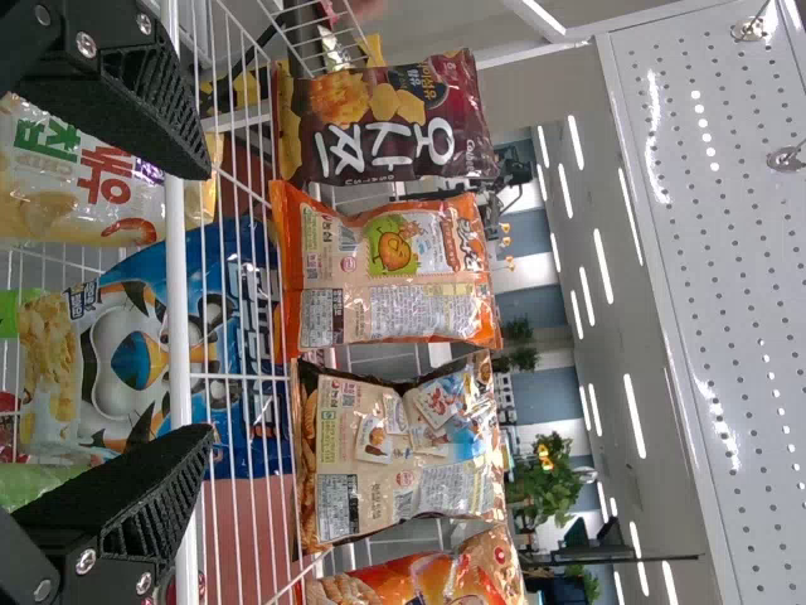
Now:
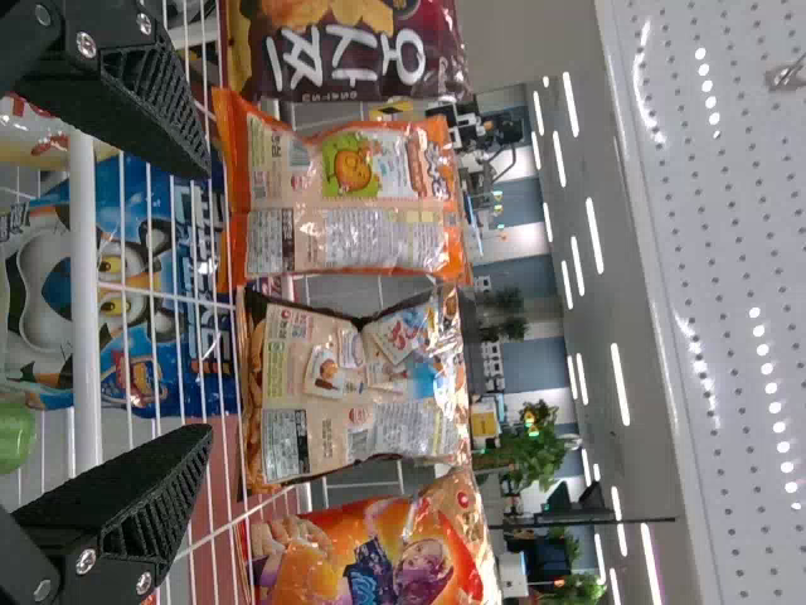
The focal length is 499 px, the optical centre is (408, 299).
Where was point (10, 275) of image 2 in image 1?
[84, 349]
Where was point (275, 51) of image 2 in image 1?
[323, 144]
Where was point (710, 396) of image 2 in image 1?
[732, 455]
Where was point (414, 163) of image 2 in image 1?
[449, 240]
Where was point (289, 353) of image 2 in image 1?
[340, 421]
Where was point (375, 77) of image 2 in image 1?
[410, 161]
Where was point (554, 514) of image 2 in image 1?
[572, 552]
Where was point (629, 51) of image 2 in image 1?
[640, 130]
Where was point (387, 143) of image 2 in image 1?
[424, 223]
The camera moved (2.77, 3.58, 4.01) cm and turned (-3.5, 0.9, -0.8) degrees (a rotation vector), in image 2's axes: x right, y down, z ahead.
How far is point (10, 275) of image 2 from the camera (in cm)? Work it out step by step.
In image 1: (84, 349)
Lens distortion: small
Without the rotation = (84, 349) rotated by (3.5, -0.9, 0.8) degrees = (74, 314)
Disparity in x = 74 − 10 = 64 px
Pixels from centre = 74 − 408 = -334 px
Depth = (focal length × move right − pixels from centre × move ahead) ÷ disparity = (499 × 2.77 − (-334) × 4.01) ÷ 64 = (1382.23 − (-1339.34)) ÷ 64 = 2721.57 ÷ 64 = 42.5 cm
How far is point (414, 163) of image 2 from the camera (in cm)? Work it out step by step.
In image 1: (449, 240)
Lens distortion: small
Without the rotation = (449, 240) rotated by (3.5, -0.9, 0.8) degrees = (442, 209)
Disparity in y = 209 − 163 = 46 px
Pixels from centre = 209 − 299 = -90 px
Depth = (focal length × move down − pixels from centre × move ahead) ÷ disparity = (499 × 3.58 − (-90) × 4.01) ÷ 46 = (1786.42 − (-360.9)) ÷ 46 = 2147.32 ÷ 46 = 46.7 cm
